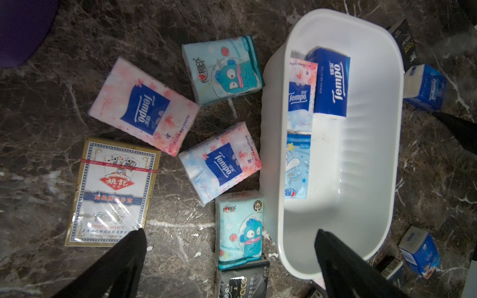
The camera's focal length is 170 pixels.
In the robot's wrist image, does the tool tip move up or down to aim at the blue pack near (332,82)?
Move the hand up.
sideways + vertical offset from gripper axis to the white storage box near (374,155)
Move 184 mm right and 22 mm down.
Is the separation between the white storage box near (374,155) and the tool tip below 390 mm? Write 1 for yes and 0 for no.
1
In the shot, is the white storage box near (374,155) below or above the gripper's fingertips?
The white storage box near (374,155) appears above the gripper's fingertips in the shot.
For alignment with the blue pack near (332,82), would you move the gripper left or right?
Pretty sure it's right.
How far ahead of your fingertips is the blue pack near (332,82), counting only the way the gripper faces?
145 mm forward.
